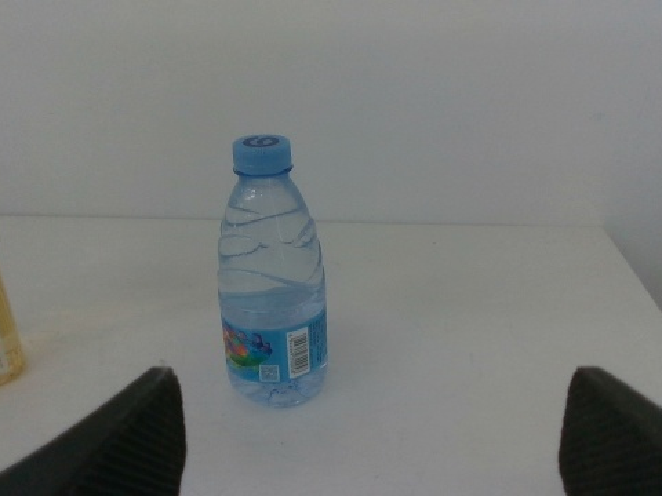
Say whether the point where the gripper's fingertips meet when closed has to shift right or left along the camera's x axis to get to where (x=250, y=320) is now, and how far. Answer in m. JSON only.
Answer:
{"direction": "left", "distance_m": 0.054}

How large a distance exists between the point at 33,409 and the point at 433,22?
0.439m

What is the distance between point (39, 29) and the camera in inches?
22.93

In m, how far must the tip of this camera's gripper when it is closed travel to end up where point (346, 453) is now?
0.250

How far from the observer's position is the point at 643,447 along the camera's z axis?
89mm

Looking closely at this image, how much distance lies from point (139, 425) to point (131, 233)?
22.08 inches

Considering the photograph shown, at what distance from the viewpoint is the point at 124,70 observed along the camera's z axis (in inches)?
23.38

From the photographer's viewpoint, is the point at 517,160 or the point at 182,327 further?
the point at 517,160

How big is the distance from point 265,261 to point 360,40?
0.974ft

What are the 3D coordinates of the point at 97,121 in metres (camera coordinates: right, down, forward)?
(-0.231, -0.125, 0.620)

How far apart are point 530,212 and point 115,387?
0.426m

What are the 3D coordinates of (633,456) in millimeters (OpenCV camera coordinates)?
(44, 31, 92)

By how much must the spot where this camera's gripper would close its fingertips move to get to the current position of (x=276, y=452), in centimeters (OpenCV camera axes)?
(-3.9, 8.4, 23.7)

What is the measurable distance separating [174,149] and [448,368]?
1.184 ft

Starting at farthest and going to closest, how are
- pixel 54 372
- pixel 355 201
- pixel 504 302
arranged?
pixel 355 201 > pixel 504 302 > pixel 54 372

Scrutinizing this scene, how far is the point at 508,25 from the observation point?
0.549m

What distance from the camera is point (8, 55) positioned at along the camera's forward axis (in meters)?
0.596

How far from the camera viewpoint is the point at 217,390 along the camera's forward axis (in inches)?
16.03

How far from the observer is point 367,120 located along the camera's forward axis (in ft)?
1.961

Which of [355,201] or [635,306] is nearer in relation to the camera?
[635,306]

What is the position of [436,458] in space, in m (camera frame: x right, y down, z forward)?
(0.059, 0.119, 0.351)

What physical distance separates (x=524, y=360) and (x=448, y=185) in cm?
23.5

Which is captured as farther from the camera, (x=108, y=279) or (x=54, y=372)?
(x=108, y=279)

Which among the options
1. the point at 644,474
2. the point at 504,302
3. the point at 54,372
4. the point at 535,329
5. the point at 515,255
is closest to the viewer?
the point at 644,474

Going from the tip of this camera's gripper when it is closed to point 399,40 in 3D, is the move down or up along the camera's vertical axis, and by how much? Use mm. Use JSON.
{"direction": "up", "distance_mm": 219}

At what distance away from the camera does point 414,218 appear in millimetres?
641

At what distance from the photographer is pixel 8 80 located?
0.608 m
